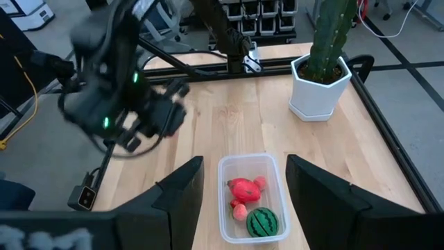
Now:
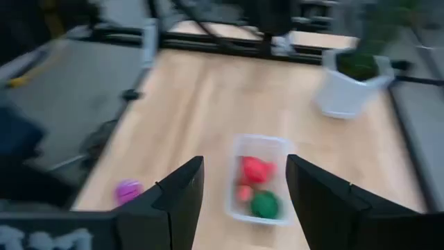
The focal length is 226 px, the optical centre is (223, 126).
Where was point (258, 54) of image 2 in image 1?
[229, 75]
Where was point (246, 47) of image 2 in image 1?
[216, 71]
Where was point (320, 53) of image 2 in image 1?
[288, 62]
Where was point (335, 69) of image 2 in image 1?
[302, 77]
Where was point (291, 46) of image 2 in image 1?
[259, 62]
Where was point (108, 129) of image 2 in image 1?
[95, 178]
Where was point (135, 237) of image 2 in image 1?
on the gripper
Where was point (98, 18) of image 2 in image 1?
[68, 72]
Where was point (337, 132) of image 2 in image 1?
[317, 135]
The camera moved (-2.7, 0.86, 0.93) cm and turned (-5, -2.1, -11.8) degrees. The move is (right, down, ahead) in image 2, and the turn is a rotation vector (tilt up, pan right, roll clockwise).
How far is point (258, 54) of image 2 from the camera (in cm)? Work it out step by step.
Match in image 1: (229, 75)
Lens distortion: small
Without the rotation = (229, 75) rotated by (5, 2.1, 11.8) degrees = (250, 57)
Shift in x = 250 − 258 = -8 px, too small to triangulate
Depth by eye ≈ 74.6 cm
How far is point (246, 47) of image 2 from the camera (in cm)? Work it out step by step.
Match in image 1: (216, 71)
Lens distortion: small
Without the rotation = (216, 71) rotated by (5, 2.1, 11.8) degrees = (238, 50)
Shift in x = 238 − 246 = -8 px, too small to triangulate
Depth by eye ≈ 76.0 cm
